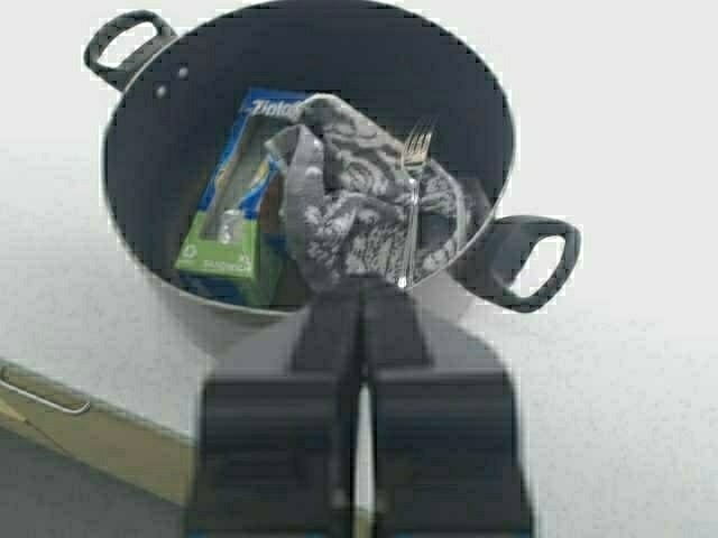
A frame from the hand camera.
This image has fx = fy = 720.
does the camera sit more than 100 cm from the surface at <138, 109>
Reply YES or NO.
NO
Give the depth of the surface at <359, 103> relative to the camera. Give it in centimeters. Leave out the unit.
66.3
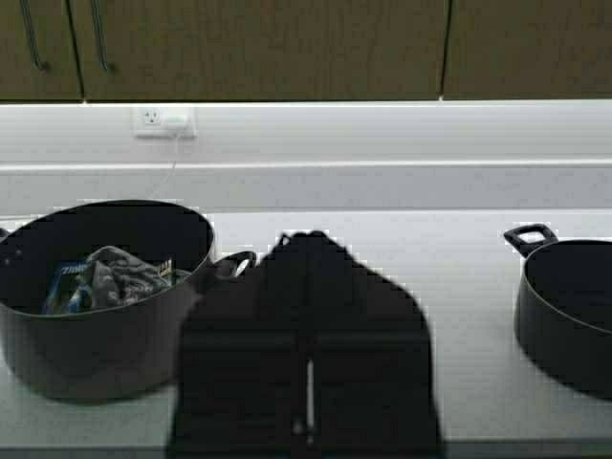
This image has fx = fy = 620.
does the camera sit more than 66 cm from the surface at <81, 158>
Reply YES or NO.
YES
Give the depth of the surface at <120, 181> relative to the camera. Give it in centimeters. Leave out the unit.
99.9
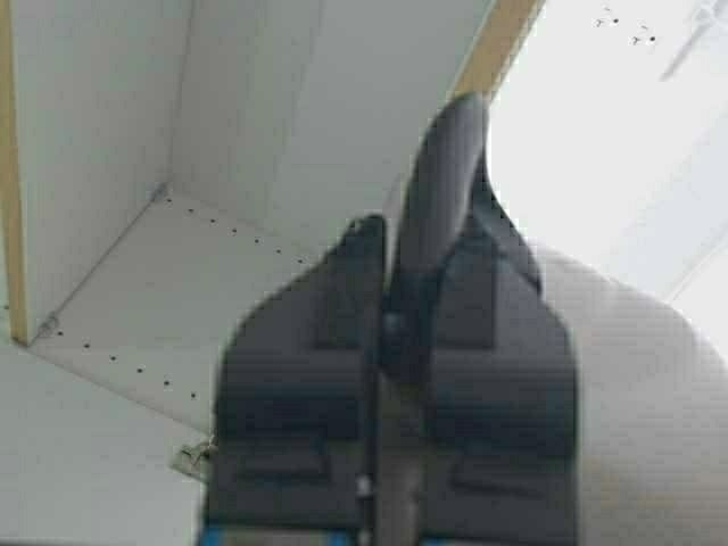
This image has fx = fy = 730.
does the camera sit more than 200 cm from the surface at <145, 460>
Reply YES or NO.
NO
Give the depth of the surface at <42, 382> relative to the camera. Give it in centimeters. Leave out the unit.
81.3
